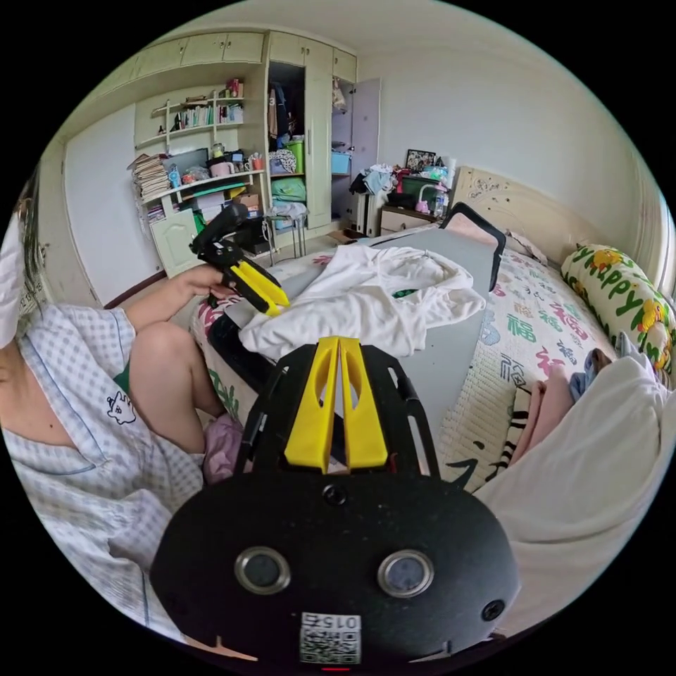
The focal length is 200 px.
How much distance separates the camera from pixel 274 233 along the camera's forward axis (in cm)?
206.6

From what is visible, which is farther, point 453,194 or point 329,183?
point 329,183

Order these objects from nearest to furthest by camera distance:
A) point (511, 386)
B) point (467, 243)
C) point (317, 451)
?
point (317, 451), point (511, 386), point (467, 243)

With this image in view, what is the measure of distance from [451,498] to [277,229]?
2657 mm

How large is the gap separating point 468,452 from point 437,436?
0.057 meters

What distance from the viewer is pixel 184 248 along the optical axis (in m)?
1.438

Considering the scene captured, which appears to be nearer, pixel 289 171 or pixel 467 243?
pixel 467 243

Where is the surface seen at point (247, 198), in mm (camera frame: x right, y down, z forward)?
(-965, -1525, 1673)

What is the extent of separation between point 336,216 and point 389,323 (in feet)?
10.055

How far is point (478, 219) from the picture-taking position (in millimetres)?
1151

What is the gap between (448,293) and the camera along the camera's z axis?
0.404 metres

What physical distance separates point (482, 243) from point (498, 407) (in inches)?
53.89

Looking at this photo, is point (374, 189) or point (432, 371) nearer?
point (432, 371)

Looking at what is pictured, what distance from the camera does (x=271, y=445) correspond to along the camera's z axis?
0.061m

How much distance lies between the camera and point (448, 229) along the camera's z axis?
4.166ft

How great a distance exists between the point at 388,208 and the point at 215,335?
82.18 inches

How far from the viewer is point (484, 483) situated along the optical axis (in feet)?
0.594

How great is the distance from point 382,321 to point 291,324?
13.5 centimetres

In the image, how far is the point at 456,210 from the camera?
1204 millimetres

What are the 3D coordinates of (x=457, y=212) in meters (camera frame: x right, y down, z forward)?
(0.941, -1.016, 1.206)

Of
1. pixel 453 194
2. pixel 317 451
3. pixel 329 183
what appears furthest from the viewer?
pixel 329 183

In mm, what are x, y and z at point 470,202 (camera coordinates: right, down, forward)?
(1357, -1425, 1476)

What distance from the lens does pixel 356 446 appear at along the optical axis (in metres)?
0.062
